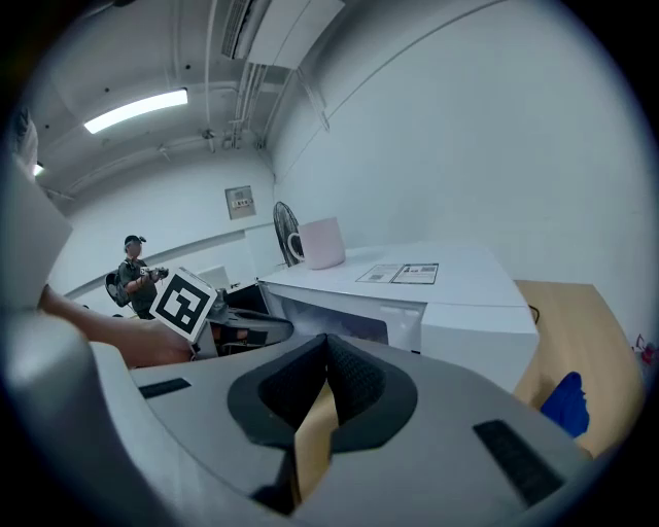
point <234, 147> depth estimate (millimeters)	2245
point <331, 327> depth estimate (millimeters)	443
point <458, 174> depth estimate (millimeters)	596
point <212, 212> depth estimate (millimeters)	2222
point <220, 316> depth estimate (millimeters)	176
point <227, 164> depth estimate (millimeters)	2248
